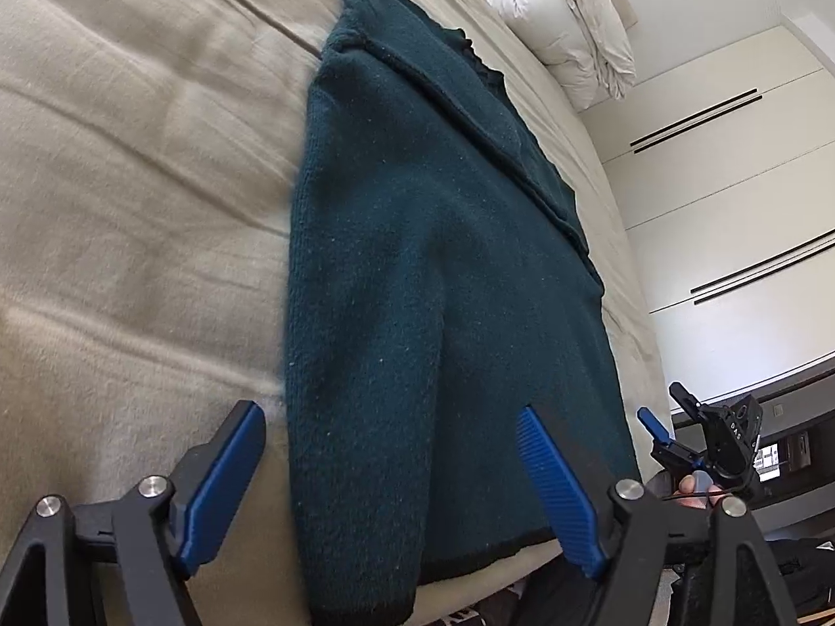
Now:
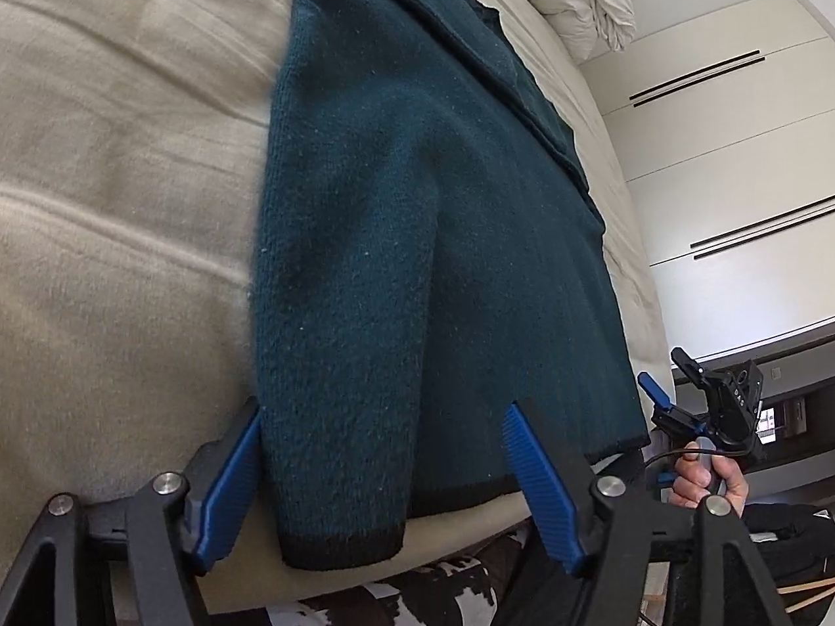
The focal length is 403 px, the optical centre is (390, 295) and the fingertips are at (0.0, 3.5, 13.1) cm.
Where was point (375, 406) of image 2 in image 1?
[391, 499]
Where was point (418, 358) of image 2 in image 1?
[428, 455]
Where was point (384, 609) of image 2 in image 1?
out of view
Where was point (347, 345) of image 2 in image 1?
[367, 447]
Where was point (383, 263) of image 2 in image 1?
[396, 369]
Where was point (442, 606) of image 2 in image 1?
out of view
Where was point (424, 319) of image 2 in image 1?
[432, 419]
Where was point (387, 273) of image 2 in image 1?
[400, 379]
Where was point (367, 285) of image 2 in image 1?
[383, 391]
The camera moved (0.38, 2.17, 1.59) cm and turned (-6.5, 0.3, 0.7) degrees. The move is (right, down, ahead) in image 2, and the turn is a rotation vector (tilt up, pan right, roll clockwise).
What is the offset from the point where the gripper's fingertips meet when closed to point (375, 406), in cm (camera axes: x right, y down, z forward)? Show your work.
Match in image 1: (391, 499)
Lens distortion: too large to triangulate
Depth ≈ 11.0 cm
Right of the camera = (x - centre x) * depth / focal length = (375 - 390) * 11.0 / 403 = -0.4 cm
Down from the camera = (y - centre y) * depth / focal length = (406 - 295) * 11.0 / 403 = 3.0 cm
From the fingertips = (right, down, depth) - fingertips = (-0.4, 3.0, 11.0) - (0.0, 3.5, 13.1) = (-0.4, -0.5, -2.1) cm
If I closed now, would that point be between the fingertips? yes
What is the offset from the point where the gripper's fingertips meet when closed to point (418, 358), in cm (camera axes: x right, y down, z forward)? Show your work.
Match in image 1: (428, 455)
Lens distortion: too large to triangulate
Depth ≈ 12.8 cm
Right of the camera = (x - centre x) * depth / focal length = (418 - 390) * 12.8 / 403 = 0.9 cm
Down from the camera = (y - centre y) * depth / focal length = (358 - 295) * 12.8 / 403 = 2.0 cm
From the fingertips = (right, down, depth) - fingertips = (0.9, 2.0, 12.8) - (0.0, 3.5, 13.1) = (0.9, -1.5, -0.3) cm
If I closed now, would that point be between the fingertips? maybe
